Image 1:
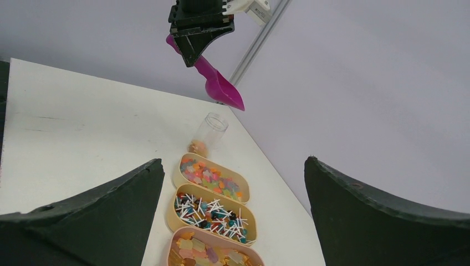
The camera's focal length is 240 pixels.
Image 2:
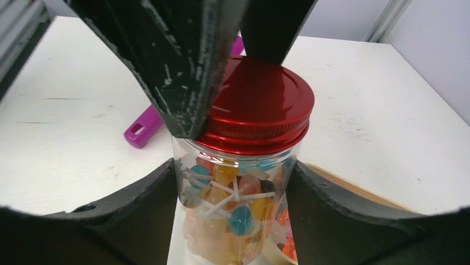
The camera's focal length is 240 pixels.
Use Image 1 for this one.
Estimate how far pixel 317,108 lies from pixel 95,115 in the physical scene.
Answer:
About 62.3 centimetres
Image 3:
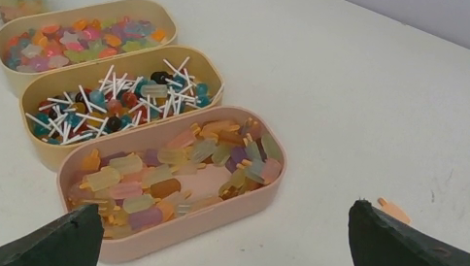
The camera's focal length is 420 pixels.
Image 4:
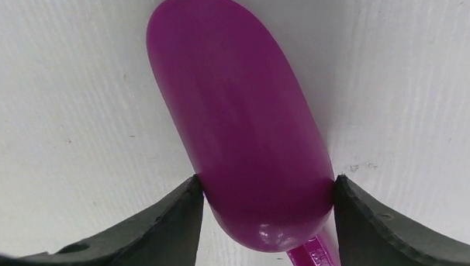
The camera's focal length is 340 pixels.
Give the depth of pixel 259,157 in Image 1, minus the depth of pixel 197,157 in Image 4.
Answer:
72.2 centimetres
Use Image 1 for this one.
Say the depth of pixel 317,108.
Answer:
About 75.7 centimetres
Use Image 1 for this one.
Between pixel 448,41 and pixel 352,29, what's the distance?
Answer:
About 23.3 centimetres
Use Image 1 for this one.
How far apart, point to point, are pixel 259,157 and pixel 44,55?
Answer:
About 70.4 centimetres
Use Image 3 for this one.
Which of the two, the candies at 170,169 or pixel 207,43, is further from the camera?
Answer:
Pixel 207,43
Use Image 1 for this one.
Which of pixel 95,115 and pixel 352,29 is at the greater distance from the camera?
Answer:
Pixel 352,29
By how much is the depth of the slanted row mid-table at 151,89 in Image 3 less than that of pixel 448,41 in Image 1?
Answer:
9.5 centimetres
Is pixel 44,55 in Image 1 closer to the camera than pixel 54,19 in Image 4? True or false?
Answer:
False
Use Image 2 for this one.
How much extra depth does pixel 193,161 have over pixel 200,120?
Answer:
About 2.0 centimetres
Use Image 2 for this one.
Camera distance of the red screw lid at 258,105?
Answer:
About 9.3 centimetres
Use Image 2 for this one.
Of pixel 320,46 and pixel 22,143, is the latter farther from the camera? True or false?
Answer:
False
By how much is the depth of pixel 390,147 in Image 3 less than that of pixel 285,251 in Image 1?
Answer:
11.7 centimetres
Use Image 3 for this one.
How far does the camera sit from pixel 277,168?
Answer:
About 36.6 centimetres
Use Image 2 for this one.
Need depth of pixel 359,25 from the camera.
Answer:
About 58.4 centimetres
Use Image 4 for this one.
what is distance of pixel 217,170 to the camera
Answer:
About 13.1 centimetres
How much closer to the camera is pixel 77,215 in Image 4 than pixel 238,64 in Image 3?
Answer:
31.2 centimetres
